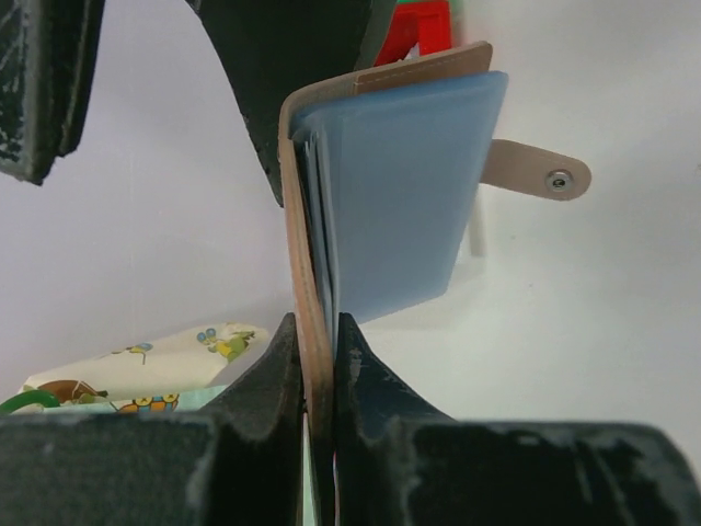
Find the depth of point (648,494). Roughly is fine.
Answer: 0.03 m.
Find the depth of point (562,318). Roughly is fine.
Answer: 0.36 m.
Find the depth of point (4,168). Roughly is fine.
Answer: 0.06 m.
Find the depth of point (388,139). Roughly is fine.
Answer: 0.13 m.
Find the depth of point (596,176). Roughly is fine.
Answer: 0.34 m.
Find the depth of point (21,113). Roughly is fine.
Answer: 0.06 m.
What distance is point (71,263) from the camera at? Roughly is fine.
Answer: 0.62 m.
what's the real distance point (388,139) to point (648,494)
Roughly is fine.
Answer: 0.11 m.
